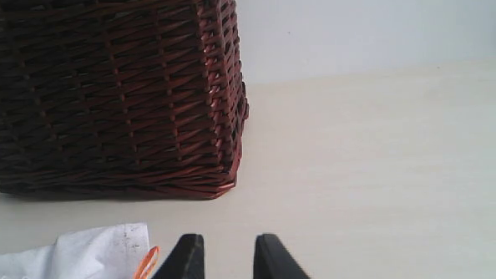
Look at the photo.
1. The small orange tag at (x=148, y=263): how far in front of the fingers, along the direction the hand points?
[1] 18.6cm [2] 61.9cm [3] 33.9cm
1
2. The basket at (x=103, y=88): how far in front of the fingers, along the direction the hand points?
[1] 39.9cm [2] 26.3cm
2
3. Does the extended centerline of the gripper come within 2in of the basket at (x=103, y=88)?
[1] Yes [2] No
2
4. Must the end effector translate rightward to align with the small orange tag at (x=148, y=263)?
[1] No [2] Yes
1
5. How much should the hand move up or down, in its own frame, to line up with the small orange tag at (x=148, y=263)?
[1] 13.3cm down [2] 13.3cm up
1
